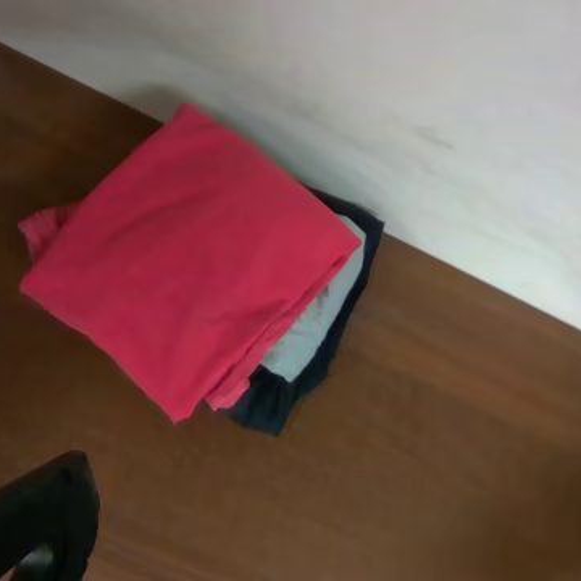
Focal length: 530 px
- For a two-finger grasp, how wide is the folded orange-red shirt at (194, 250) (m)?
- Approximately 0.201 metres.
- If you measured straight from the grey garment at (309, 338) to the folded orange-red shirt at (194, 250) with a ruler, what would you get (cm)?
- Straight line: 12.7 centimetres.
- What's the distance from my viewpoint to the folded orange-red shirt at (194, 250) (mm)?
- I'd estimate 449 millimetres.
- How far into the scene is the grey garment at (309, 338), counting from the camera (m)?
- The grey garment at (309, 338) sits about 0.480 metres away.
